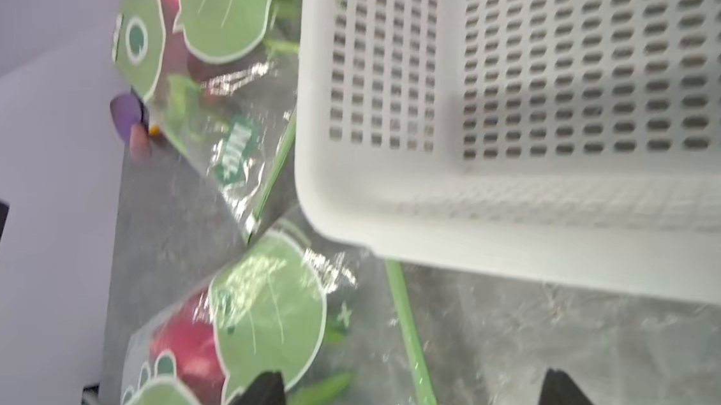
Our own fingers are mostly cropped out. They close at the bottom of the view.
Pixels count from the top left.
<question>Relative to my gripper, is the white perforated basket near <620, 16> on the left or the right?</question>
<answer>right</answer>
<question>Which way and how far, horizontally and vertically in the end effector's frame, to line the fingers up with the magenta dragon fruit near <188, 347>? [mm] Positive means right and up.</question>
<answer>[-179, -195]</answer>
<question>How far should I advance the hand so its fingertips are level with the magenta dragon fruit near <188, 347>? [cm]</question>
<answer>18.1</answer>
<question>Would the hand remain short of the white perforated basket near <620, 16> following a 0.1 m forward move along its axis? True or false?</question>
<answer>true</answer>
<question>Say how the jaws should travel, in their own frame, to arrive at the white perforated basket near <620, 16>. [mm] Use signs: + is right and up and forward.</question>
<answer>[115, 46, 182]</answer>
